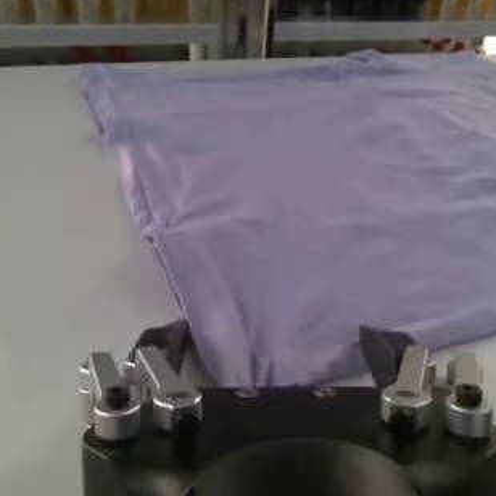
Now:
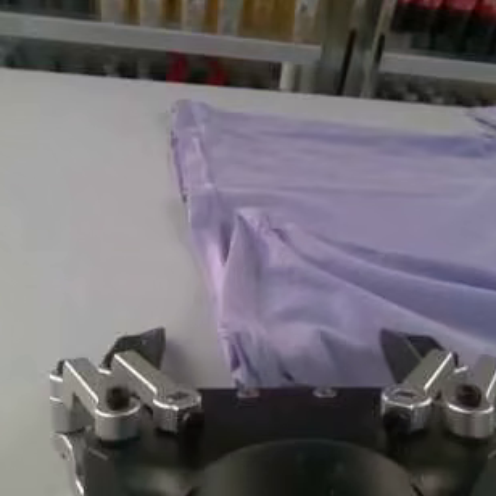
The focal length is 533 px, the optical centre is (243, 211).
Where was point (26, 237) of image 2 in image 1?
out of view
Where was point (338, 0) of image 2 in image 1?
out of view
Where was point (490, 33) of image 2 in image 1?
out of view
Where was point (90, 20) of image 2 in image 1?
out of view
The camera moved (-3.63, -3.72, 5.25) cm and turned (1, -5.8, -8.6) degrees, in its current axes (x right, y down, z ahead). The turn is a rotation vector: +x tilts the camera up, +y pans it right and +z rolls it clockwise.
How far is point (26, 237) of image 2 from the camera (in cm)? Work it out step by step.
In image 1: out of view, so can't triangulate
Estimated depth ≈ 27.6 cm
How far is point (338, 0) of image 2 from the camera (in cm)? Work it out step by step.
In image 1: out of view, so can't triangulate
Estimated depth ≈ 99.3 cm
